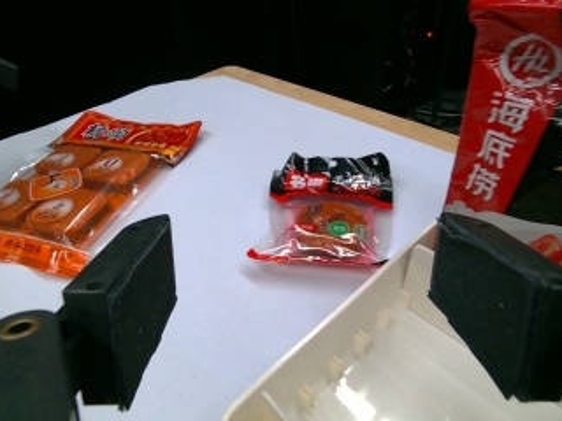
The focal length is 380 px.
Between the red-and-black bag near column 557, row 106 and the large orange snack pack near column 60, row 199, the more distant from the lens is the large orange snack pack.
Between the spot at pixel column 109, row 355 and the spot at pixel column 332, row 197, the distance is 299 mm.
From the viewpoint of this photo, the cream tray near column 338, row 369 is 230 mm away.
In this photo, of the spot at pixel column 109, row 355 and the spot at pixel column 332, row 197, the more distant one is the spot at pixel column 332, row 197.
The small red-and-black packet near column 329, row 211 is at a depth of 330 mm.
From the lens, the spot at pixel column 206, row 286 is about 301 mm away.
